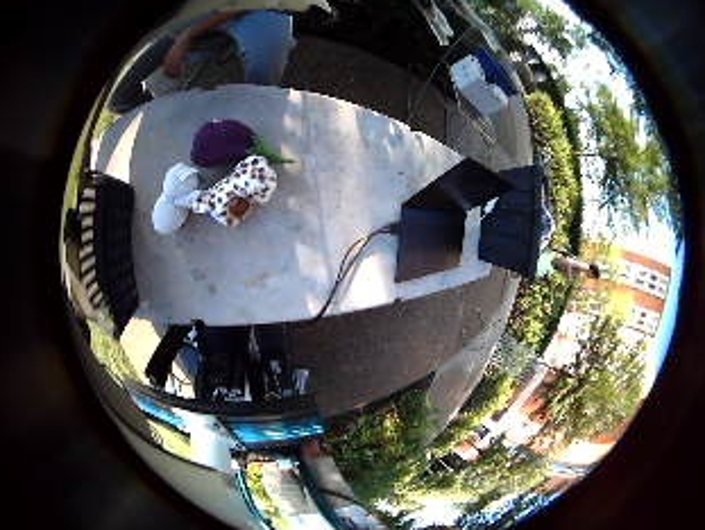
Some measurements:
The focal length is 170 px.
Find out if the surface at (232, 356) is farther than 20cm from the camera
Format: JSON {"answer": true}
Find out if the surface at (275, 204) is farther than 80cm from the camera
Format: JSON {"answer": false}
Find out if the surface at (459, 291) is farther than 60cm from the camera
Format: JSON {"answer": true}
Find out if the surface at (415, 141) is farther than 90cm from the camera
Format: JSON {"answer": false}
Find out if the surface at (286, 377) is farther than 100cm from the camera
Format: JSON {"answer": false}
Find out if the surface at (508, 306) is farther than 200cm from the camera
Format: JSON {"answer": true}
